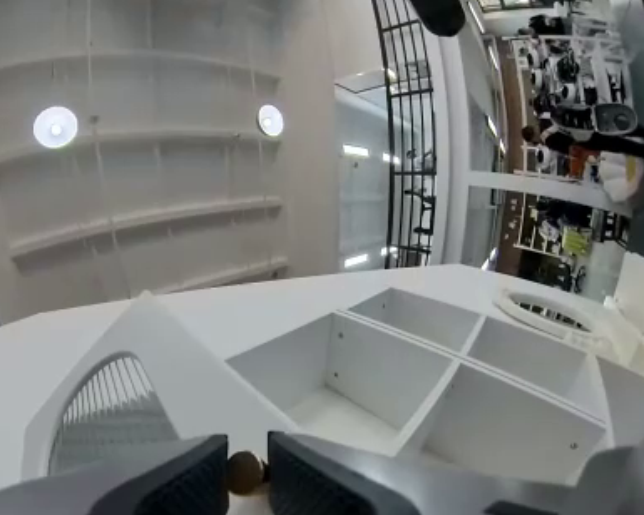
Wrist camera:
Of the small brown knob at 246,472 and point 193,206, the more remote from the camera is point 193,206.
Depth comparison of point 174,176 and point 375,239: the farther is point 375,239.
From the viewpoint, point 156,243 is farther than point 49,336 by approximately 2.73 metres.
